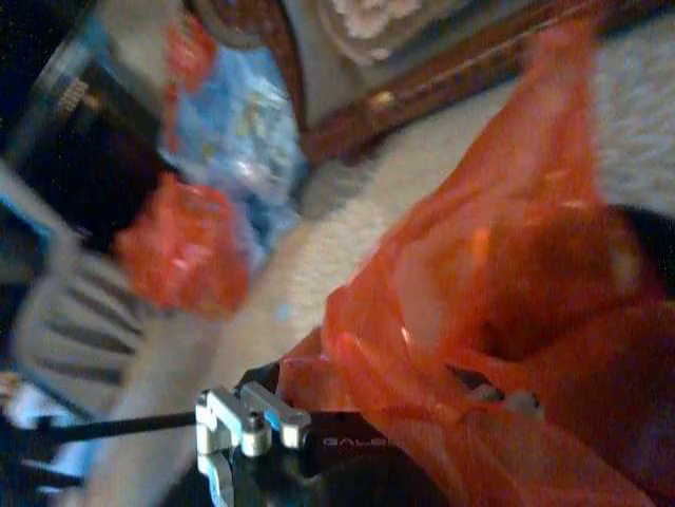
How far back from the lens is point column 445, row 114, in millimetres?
Maybe 862mm.
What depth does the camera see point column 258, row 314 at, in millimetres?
The depth is 1047mm.
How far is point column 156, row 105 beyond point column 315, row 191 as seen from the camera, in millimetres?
I'd say 938mm.
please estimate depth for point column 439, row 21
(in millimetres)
That's 611mm.
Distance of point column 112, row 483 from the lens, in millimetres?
It's roughly 1201mm from the lens.
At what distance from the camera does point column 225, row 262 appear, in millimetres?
The depth is 1057mm.
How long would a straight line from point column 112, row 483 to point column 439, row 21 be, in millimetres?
Just about 1465mm.
